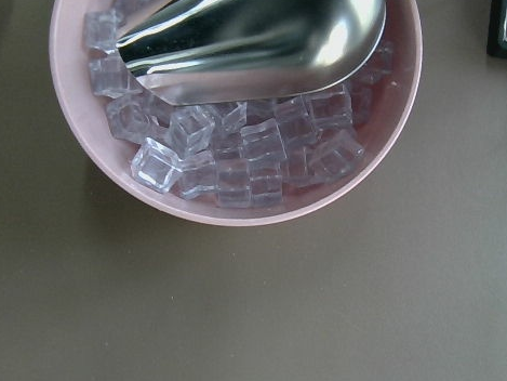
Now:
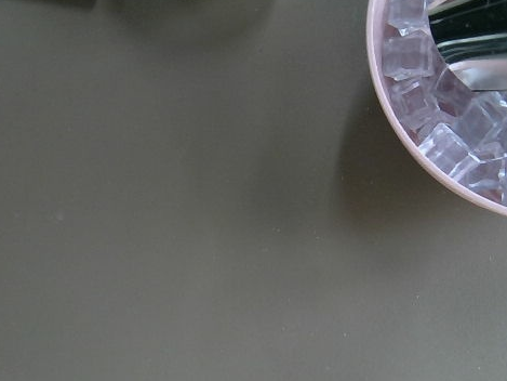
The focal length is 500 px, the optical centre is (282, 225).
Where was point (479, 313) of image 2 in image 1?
[228, 305]
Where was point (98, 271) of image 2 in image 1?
out of view
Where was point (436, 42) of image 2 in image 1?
[125, 63]
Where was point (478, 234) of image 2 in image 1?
[221, 233]
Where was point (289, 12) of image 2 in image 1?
[23, 32]
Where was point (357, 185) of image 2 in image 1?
[106, 199]
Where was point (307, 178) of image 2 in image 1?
[56, 196]
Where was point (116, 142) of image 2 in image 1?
out of view
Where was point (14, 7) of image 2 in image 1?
out of view
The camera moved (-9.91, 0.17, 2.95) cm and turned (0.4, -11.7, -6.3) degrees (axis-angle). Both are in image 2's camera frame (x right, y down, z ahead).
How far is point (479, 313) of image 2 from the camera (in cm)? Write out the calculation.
In image 1: (228, 305)
Lens distortion: small
Without the rotation = (228, 305) rotated by (-0.4, 11.7, 6.3) degrees = (322, 308)
Shift in x = 322 - 479 = -157 px
Pixels from centre = 322 - 282 = 40 px
Depth = (focal length × move right - pixels from centre × move ahead) / shift = (500 × (-9.91) - 40 × 2.95) / (-157) = (-4955 - 118) / (-157) = -5073 / (-157) = 32.3 cm
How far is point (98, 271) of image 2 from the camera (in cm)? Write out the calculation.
In image 1: out of view, so can't triangulate
Estimated depth ≈ 36.7 cm
